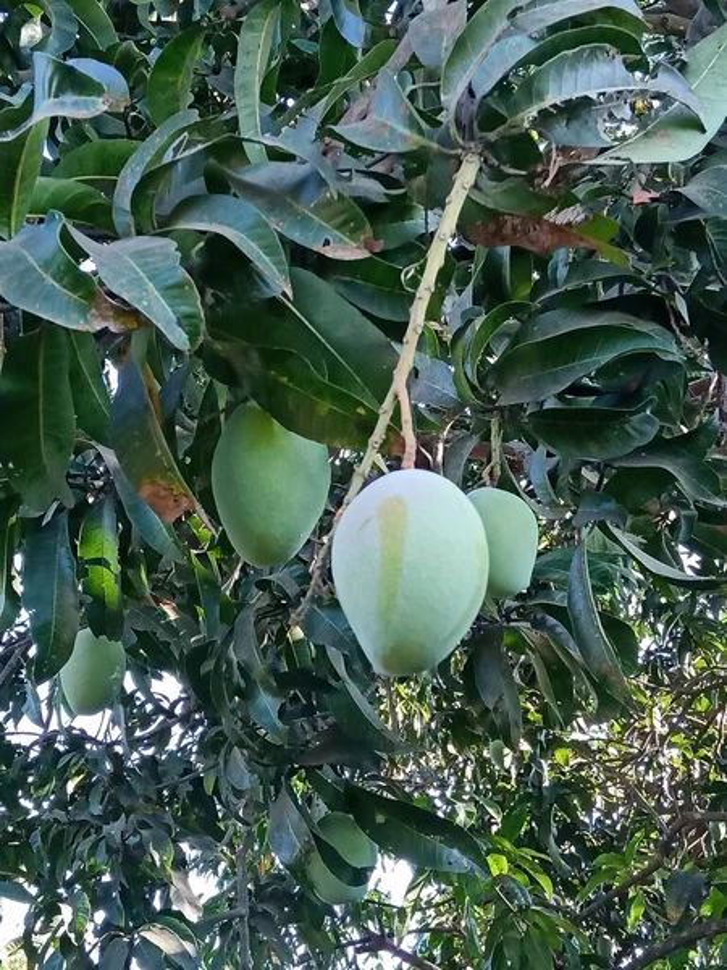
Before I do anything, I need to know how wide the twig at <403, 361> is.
Somewhere near 0.8 cm.
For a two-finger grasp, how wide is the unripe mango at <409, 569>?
That'd be about 7.9 cm.
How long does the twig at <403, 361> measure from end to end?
It measures roughly 26.3 cm.
